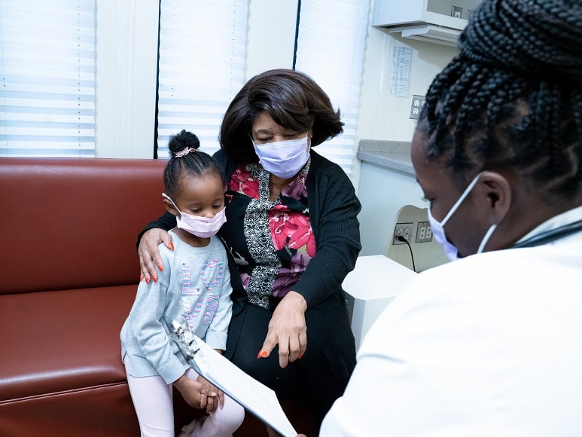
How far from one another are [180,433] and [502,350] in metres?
1.13

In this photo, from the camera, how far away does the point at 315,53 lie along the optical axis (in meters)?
2.34

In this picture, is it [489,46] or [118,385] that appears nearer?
[489,46]

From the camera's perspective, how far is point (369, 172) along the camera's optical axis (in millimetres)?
2573

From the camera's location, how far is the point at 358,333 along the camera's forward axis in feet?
5.69

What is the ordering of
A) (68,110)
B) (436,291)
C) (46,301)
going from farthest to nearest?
(68,110)
(46,301)
(436,291)

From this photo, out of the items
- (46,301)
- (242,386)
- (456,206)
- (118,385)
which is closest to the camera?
(456,206)

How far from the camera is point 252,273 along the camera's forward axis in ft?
4.80

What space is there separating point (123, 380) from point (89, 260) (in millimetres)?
584

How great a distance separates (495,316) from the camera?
50cm

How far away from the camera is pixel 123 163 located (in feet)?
5.93

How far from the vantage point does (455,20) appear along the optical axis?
2231mm

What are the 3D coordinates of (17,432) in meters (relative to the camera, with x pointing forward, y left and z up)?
(1.24, 0.67, -0.52)

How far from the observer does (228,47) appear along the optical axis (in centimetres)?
212

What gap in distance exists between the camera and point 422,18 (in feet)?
7.00

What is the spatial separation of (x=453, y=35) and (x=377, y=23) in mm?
360

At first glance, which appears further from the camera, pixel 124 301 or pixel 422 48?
pixel 422 48

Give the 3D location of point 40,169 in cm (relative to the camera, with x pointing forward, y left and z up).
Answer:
(167, 83, 16)

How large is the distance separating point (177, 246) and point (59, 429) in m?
0.55

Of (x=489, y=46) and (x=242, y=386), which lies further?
(x=242, y=386)

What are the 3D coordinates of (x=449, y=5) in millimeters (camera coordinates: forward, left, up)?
(2530, -815, 1091)

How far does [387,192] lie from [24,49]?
1632mm

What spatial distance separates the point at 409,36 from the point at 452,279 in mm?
2073
